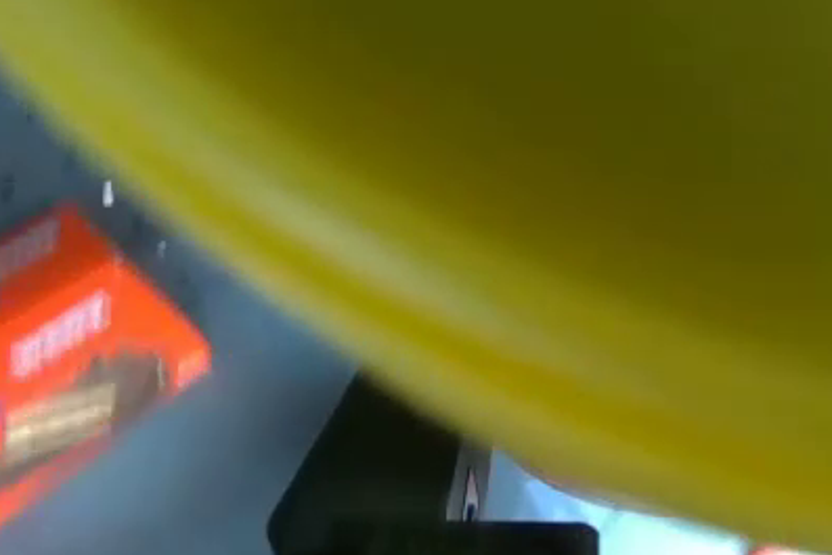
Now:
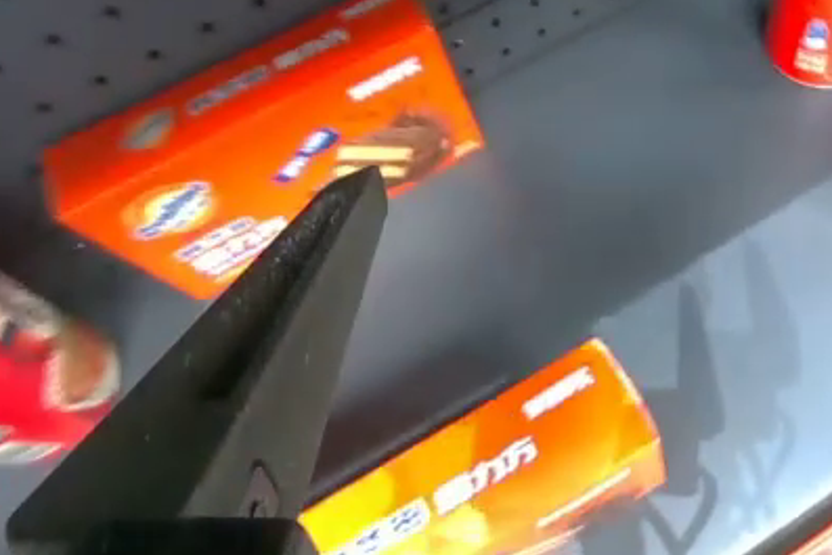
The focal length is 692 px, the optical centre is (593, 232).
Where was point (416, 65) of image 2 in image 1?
[103, 300]
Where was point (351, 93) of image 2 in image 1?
[14, 352]
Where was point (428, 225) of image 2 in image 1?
[150, 467]
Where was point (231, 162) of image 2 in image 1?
out of view
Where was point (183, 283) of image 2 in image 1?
out of view
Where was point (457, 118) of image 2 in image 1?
[173, 337]
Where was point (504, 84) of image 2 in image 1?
[230, 277]
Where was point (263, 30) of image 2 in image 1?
out of view
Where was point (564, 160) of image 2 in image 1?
[313, 357]
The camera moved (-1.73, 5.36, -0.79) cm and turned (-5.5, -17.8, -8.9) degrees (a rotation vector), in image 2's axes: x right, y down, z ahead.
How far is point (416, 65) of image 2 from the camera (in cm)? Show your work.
Same point in image 1: (103, 300)
Lens distortion: small
Without the rotation = (103, 300) rotated by (5.5, 17.8, 8.9) degrees = (375, 178)
Shift in y = 178 - 65 = 113 px
Pixels from centre = 178 - 232 = -54 px
Depth = (focal length * move down - pixels from centre * move ahead) / shift = (692 * 5.36 - (-54) * (-0.79)) / 113 = (3709.12 - 42.66) / 113 = 3666.46 / 113 = 32.4 cm
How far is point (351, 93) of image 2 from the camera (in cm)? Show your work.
Same point in image 1: (14, 352)
Lens distortion: small
Without the rotation = (14, 352) rotated by (5.5, 17.8, 8.9) degrees = (309, 210)
Shift in y = 210 - 93 = 117 px
Pixels from centre = 210 - 232 = -22 px
Depth = (focal length * move down - pixels from centre * move ahead) / shift = (692 * 5.36 - (-22) * (-0.79)) / 117 = (3709.12 - 17.38) / 117 = 3691.74 / 117 = 31.6 cm
